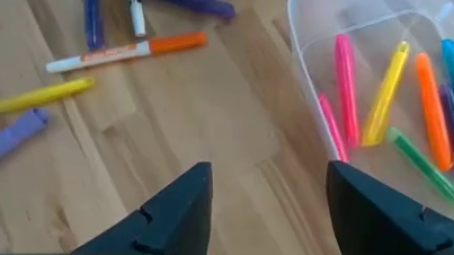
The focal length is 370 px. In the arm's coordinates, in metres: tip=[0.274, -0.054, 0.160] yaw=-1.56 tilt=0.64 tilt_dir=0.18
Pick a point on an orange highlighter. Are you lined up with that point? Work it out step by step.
Orange highlighter: at (438, 135)
Spot straight below the gripper: (282, 198)
Error right in the image ≈ 0.114 m
Error up in the image ≈ 0.043 m
Image right, in the arm's axes = (cos(yaw), sin(yaw)) = (cos(-1.56), sin(-1.56)) = (0.011, -1.000)
Image up, in the arm's axes = (-sin(yaw), cos(yaw)) = (1.000, 0.011)
Move = error right × image right + error up × image up = 0.114 × (0.011, -1.000) + 0.043 × (1.000, 0.011) = (0.044, -0.114) m
New position = tip + move = (0.274, -0.054) + (0.044, -0.114) = (0.318, -0.168) m
Distance to move = √(0.044² + (-0.114)²) = 0.122 m
Lined up (within 0.02 m)? 0.122 ≥ 0.02, so no
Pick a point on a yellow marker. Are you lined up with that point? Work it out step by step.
Yellow marker: at (379, 119)
Spot straight below the gripper: (282, 198)
Error right in the image ≈ 0.074 m
Error up in the image ≈ 0.056 m
Image right, in the arm's axes = (cos(yaw), sin(yaw)) = (cos(-1.56), sin(-1.56)) = (0.011, -1.000)
Image up, in the arm's axes = (-sin(yaw), cos(yaw)) = (1.000, 0.011)
Move = error right × image right + error up × image up = 0.074 × (0.011, -1.000) + 0.056 × (1.000, 0.011) = (0.057, -0.073) m
New position = tip + move = (0.274, -0.054) + (0.057, -0.073) = (0.331, -0.127) m
Distance to move = √(0.057² + (-0.073)²) = 0.093 m
Lined up (within 0.02 m)? 0.093 ≥ 0.02, so no
